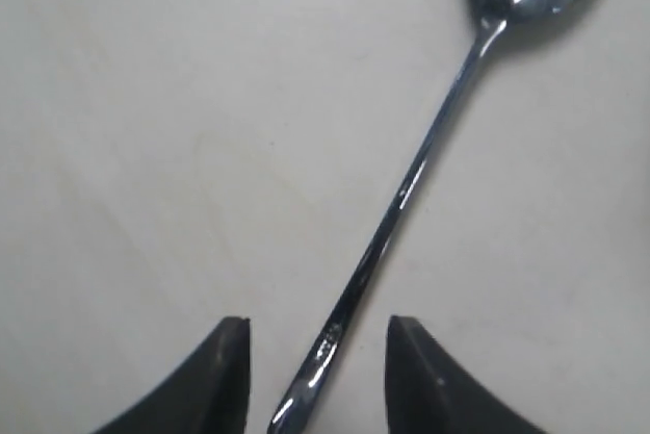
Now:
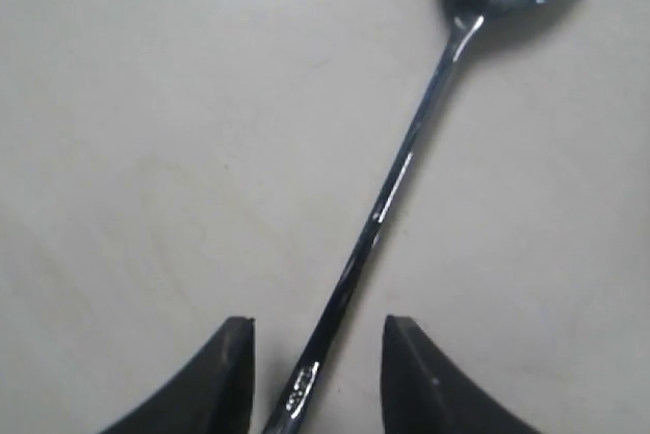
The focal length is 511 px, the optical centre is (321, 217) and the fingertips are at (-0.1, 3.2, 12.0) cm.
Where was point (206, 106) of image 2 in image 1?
[257, 87]
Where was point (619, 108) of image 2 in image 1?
[621, 108]
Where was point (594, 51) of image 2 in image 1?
[601, 55]
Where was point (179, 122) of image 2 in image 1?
[232, 100]
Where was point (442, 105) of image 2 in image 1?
[465, 98]
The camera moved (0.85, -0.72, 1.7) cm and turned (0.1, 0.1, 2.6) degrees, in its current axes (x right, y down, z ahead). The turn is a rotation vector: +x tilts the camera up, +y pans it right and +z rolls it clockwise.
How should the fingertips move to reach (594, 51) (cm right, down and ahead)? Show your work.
In image 1: (601, 55)
Lens distortion: small
Corrected for the turn = (601, 55) rotated by (-0.1, -0.1, -2.6) degrees = (592, 44)
Shift in y = 44 - 51 = -7 px, too small to triangulate
Depth ~ 12.2 cm
Right of the camera = (x - centre x) * depth / focal length = (594 - 321) * 12.2 / 511 = 6.5 cm
Down from the camera = (y - centre y) * depth / focal length = (51 - 217) * 12.2 / 511 = -4.0 cm
From the fingertips = (right, down, depth) - fingertips = (6.5, -4.0, 12.2) - (-0.1, 3.2, 12.0) = (6.6, -7.2, 0.2) cm
Between the fingers? no
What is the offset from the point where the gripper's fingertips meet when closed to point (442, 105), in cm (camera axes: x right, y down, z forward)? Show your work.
In image 1: (465, 98)
Lens distortion: small
Corrected for the turn = (465, 98) rotated by (-0.1, -0.1, -2.6) degrees = (458, 93)
Shift in x = 458 - 442 = 16 px
Pixels from centre = 458 - 321 = 137 px
Depth = (focal length * move right - pixels from centre * move ahead) / shift = (511 * 0.85 - 137 * 1.7) / 16 = (434.35 - 232.9) / 16 = 201.45 / 16 = 12.6 cm
Right of the camera = (x - centre x) * depth / focal length = (442 - 321) * 12.6 / 511 = 3.0 cm
Down from the camera = (y - centre y) * depth / focal length = (105 - 217) * 12.6 / 511 = -2.8 cm
From the fingertips = (right, down, depth) - fingertips = (3.0, -2.8, 12.6) - (-0.1, 3.2, 12.0) = (3.1, -6.0, 0.6) cm
Between the fingers? no
